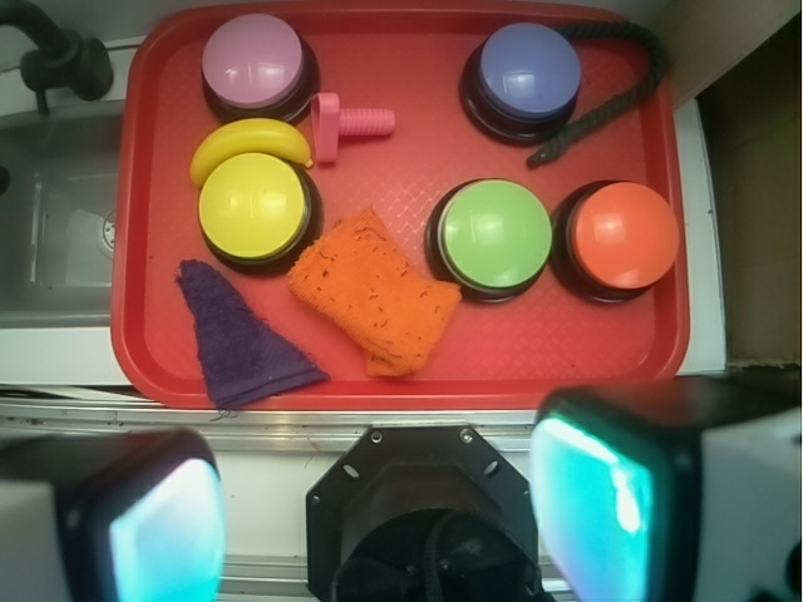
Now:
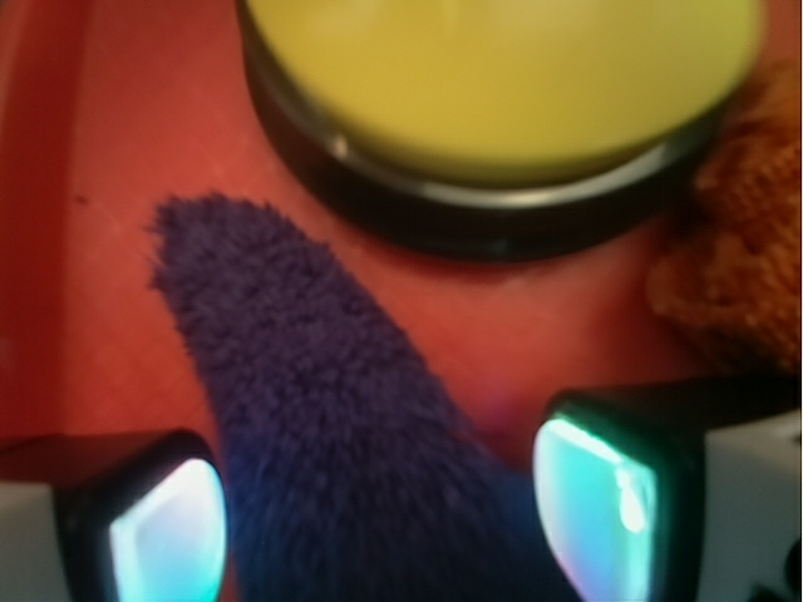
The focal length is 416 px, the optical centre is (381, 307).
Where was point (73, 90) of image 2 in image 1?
[145, 222]
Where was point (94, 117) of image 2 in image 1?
[153, 231]
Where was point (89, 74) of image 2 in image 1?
[151, 217]
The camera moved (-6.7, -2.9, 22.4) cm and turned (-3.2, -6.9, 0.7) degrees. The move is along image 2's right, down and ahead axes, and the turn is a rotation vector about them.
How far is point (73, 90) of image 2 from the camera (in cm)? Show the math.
In image 1: (145, 222)
Lens distortion: too large to triangulate
Estimated depth ≈ 8.6 cm
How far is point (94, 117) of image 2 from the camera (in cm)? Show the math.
In image 1: (153, 231)
Lens distortion: too large to triangulate
Estimated depth ≈ 8.6 cm
